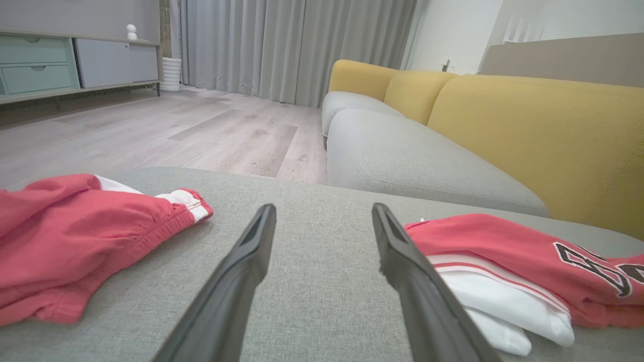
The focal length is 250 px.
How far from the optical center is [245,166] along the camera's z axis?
1322 millimetres

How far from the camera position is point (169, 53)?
2.692m

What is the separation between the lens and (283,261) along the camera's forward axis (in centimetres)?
23.3

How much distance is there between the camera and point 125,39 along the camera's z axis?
1.881m

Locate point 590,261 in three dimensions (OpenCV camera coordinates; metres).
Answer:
(0.245, 0.064, 0.211)

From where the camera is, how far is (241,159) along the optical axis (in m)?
1.406

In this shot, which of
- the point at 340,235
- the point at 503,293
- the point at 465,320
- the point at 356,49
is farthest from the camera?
the point at 356,49

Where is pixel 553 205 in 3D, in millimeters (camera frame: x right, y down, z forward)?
(663, 40, 682)

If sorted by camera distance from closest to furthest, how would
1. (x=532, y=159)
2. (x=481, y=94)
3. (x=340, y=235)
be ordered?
1. (x=340, y=235)
2. (x=532, y=159)
3. (x=481, y=94)

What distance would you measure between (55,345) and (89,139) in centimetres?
163.8

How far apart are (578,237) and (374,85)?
252.5 centimetres

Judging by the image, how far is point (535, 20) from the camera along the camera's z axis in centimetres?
143.7

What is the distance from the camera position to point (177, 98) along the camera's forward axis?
253.5 centimetres

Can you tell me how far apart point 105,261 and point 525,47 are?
72.61 inches

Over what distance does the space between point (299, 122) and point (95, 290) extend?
245.3cm

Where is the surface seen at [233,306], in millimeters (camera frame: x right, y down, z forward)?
(-23, 30, 64)

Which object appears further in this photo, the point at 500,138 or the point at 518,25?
the point at 518,25

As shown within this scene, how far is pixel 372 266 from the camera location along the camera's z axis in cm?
24.4

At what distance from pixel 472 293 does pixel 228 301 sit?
20.9cm

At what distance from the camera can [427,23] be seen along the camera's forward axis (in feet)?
8.599

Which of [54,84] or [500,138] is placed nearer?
[500,138]

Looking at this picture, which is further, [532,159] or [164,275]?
[532,159]

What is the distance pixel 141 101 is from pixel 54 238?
2650mm
